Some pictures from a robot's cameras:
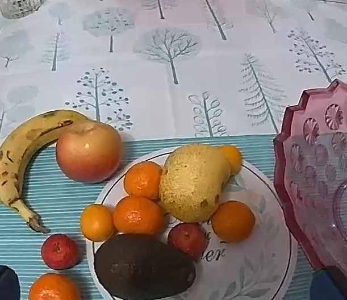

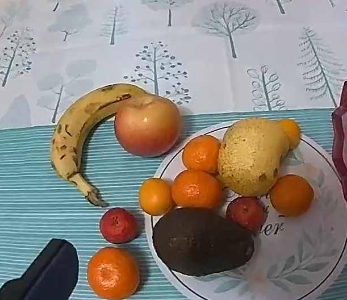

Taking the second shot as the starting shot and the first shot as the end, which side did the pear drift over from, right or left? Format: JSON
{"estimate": "right"}

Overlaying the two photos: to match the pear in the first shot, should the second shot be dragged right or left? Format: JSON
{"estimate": "left"}

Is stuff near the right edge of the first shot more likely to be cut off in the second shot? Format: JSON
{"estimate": "yes"}

